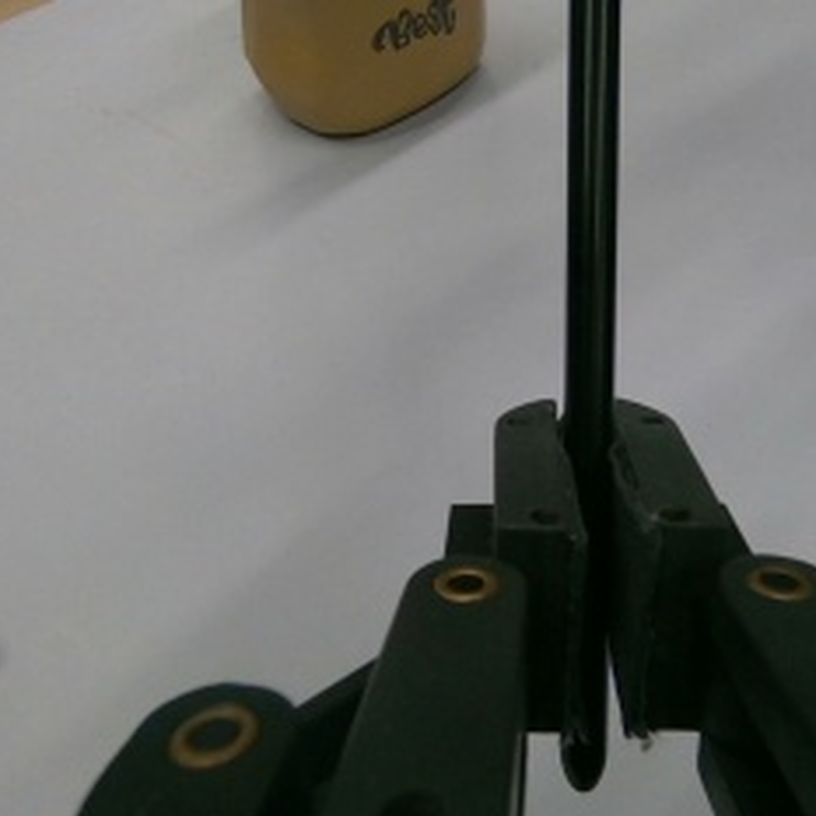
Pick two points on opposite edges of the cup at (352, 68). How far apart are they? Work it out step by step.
Actual span ~ 7.5 cm
Edge pixels: (253, 68), (474, 68)
Span in pixels = 474 - 253 = 221 px
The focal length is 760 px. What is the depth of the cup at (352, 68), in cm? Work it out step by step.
Depth = focal length * actual span / span in pixels = 760 * 7.5 / 221 = 25.8 cm
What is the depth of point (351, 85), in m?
0.244
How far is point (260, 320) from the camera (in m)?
0.219
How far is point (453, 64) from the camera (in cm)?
26.2
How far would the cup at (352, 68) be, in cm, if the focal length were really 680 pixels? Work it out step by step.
Depth = focal length * actual span / span in pixels = 680 * 7.5 / 221 = 23.1 cm
